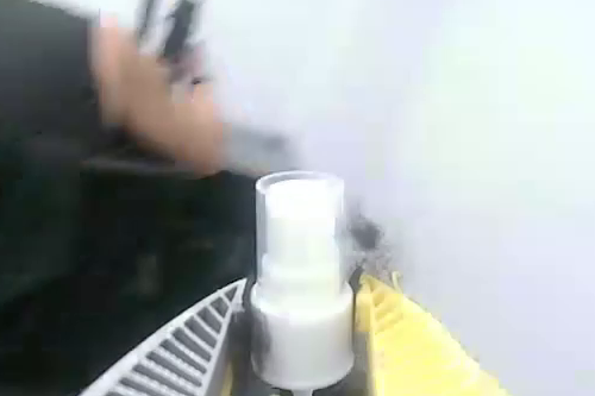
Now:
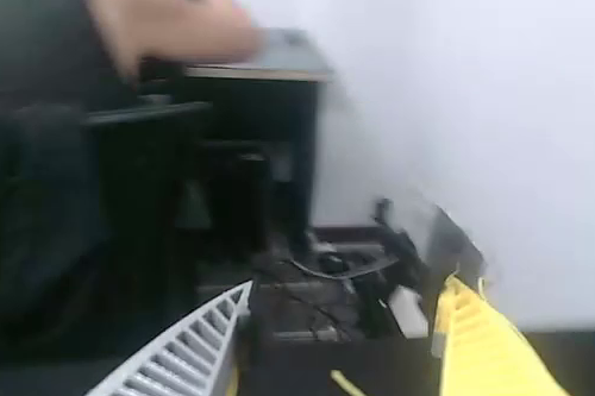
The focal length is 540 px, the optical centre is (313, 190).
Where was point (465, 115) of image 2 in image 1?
[413, 245]
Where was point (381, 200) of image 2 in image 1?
hidden
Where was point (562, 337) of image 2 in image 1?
out of view
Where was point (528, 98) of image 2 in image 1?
[469, 237]
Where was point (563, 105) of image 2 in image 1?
[498, 247]
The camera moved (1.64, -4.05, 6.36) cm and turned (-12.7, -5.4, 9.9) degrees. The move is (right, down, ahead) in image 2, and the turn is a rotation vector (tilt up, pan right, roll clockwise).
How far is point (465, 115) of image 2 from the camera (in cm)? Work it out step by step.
Same point in image 1: (413, 245)
Lens distortion: small
Corrected for the turn = (413, 245) rotated by (12.7, 5.4, -9.9) degrees = (465, 102)
Shift in y = 102 − 115 = -13 px
Pixels from centre = 102 − 190 = -88 px
Depth = (focal length × move down − pixels from centre × move ahead) ÷ shift = (540 × (-4.05) − (-88) × 6.36) ÷ (-13) = (-2187 − (-559.68)) ÷ (-13) = -1627.32 ÷ (-13) = 125.2 cm
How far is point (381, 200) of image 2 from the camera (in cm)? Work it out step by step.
Same point in image 1: hidden, so can't triangulate
Estimated depth ≈ 175.3 cm
